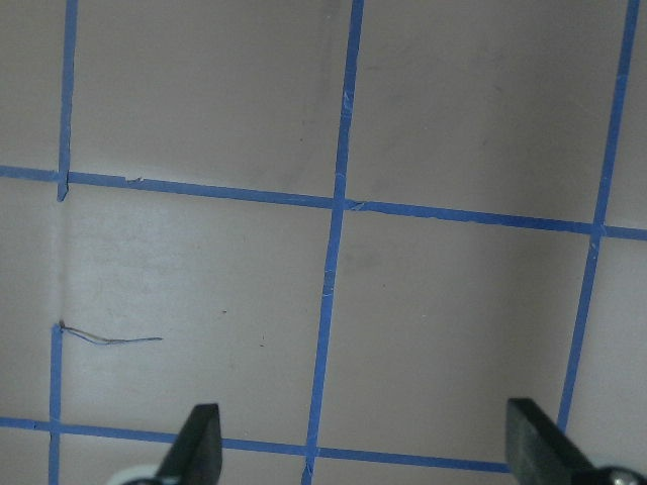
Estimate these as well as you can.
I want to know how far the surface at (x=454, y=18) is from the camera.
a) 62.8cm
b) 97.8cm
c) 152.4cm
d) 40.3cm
d
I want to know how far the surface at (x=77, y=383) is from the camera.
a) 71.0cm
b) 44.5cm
b
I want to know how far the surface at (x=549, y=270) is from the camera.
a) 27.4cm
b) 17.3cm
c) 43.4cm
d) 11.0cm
c
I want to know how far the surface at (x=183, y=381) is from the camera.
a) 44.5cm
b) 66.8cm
a
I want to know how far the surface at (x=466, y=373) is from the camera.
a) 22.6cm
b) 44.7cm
b
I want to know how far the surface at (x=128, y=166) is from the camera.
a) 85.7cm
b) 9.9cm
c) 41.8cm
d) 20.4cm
c
